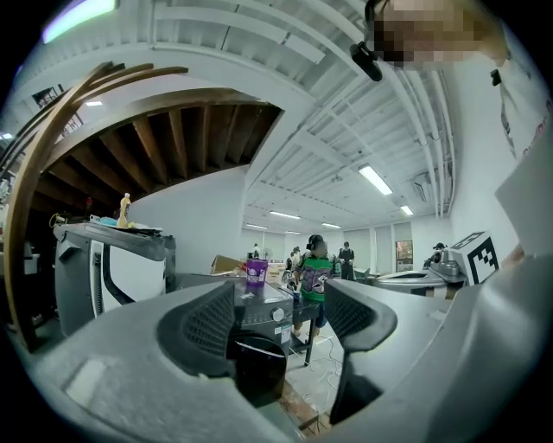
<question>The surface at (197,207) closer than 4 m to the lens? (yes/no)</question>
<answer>yes</answer>
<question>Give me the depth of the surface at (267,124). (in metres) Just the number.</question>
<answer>1.4</answer>
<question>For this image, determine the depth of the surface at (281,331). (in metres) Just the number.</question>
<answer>0.5</answer>
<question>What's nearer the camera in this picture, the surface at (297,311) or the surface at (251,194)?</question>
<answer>surface at (297,311)</answer>
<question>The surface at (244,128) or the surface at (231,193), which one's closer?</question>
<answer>surface at (244,128)</answer>
